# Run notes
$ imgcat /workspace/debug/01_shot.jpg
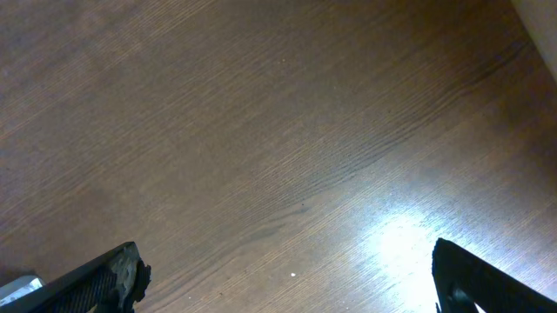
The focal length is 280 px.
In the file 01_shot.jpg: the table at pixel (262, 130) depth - 347 mm
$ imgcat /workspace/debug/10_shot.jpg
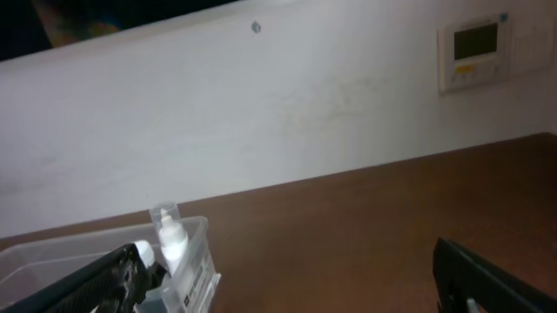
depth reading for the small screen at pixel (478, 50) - 551 mm
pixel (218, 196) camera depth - 663 mm
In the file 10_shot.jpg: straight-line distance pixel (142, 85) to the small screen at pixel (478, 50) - 685 mm
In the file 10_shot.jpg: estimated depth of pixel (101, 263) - 74 mm
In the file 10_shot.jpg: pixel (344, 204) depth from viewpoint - 514 mm
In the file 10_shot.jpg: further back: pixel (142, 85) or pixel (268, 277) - Pixel (142, 85)
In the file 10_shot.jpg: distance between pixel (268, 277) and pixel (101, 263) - 340 mm
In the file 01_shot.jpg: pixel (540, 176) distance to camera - 375 mm
